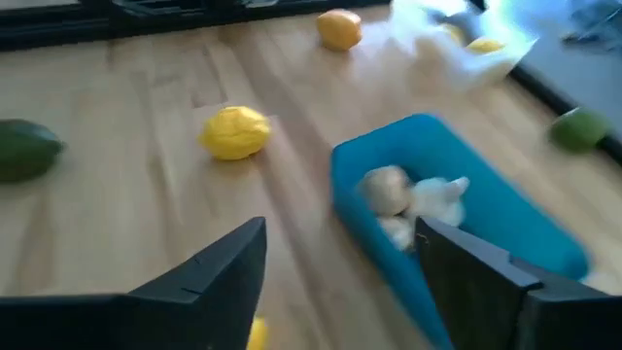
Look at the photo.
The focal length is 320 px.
Query: Viewed from the camera, which direction does the whitish garlic bulb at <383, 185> move if it trades places with the yellow lemon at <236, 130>: left or right?
Result: left
Query: With a barrier placed midway between the yellow lemon and the green fruit at <31, 146>, which side of it in the image, left or right, would the arm reach to grab the yellow lemon?
Result: right
Query: Which direction, right or left as seen in the image, should the green fruit at <31, 146> be nudged to get it farther from the whitish garlic bulb?
Result: left
